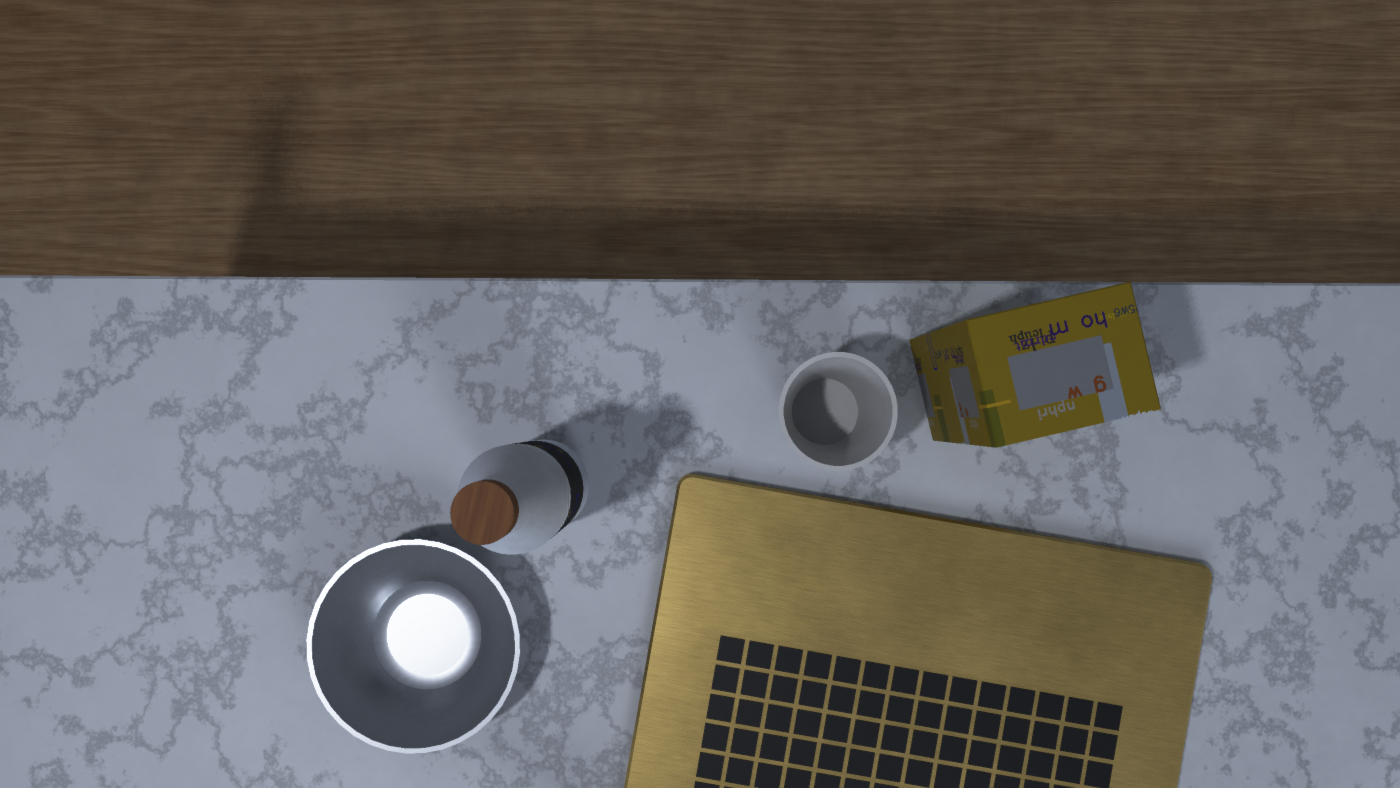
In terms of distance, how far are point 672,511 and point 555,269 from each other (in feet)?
2.94

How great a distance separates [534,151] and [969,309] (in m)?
0.96

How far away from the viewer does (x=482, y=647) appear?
2.661ft

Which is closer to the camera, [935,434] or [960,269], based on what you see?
[935,434]

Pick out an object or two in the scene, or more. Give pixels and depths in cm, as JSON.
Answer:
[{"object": "cup", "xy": [838, 411], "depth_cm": 81.6}, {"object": "bottle", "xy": [519, 496], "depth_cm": 61.7}]

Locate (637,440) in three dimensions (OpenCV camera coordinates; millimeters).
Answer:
(-41, 31, 820)

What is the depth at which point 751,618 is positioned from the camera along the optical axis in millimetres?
806

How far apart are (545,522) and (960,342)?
0.793 feet

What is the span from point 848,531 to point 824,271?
88.6cm

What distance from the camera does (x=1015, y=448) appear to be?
0.82 meters

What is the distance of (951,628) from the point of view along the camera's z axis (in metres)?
0.81

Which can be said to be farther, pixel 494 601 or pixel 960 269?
pixel 960 269

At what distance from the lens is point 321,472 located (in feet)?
2.69

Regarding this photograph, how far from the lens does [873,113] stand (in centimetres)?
165.8

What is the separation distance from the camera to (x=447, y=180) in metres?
1.66

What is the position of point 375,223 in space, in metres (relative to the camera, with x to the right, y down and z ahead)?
(-0.430, -0.226, 1.655)

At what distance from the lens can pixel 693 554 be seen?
807 millimetres
